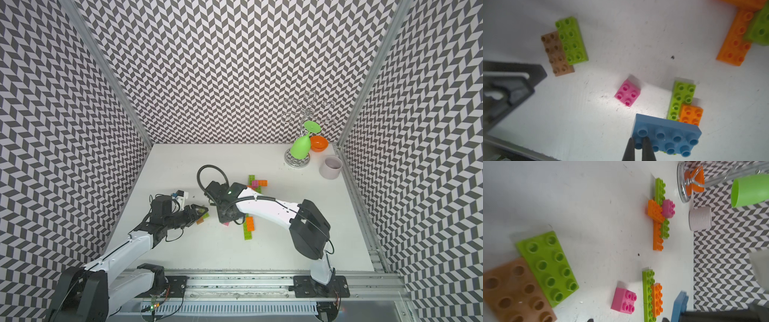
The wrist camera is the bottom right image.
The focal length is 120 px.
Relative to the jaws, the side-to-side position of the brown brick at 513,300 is 0.082 m to the left.
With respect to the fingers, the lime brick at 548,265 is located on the left.
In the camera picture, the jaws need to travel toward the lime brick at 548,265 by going up.
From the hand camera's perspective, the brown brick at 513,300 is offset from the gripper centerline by 0.012 m up.
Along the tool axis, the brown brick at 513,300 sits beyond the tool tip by 0.007 m.
